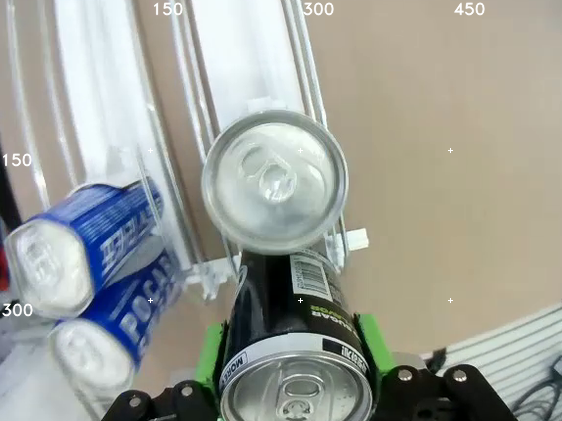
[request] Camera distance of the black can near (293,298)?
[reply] 12.5 cm
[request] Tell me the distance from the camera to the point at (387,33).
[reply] 25.2 cm
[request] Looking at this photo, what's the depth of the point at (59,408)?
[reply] 117.9 cm
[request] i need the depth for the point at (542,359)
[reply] 52.6 cm
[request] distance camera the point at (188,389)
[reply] 9.5 cm
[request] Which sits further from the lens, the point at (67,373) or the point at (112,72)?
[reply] the point at (112,72)
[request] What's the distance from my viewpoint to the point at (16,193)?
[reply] 27.0 cm
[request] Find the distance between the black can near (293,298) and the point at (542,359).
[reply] 70.5 cm
